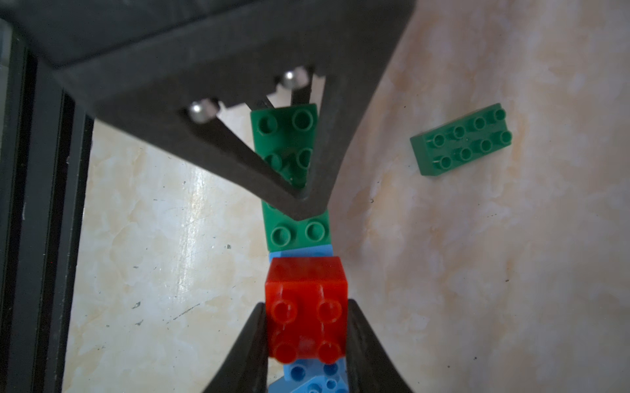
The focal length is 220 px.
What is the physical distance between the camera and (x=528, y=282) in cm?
19.9

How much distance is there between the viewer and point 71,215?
17.5cm

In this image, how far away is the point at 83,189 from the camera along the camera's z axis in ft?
0.57

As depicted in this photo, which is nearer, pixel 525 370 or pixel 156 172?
pixel 156 172

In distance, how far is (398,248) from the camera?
0.623 ft

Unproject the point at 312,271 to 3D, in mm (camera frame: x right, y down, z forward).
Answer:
(2, 31, 92)

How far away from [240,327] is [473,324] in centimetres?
20.7

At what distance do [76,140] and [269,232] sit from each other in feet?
0.60

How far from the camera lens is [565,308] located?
0.666 ft

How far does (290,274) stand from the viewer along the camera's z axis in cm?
9.0

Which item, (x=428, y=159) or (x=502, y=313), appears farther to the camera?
(x=502, y=313)

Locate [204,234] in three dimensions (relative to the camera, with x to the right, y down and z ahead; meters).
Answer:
(-0.085, 0.033, 0.180)

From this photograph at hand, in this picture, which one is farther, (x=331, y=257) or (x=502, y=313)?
(x=502, y=313)

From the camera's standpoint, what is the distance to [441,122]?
0.18 m

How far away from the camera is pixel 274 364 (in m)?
0.19

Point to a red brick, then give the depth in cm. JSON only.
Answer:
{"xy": [307, 306], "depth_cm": 8.5}

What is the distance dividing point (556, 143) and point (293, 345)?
0.859ft

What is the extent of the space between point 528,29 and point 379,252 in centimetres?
21.2
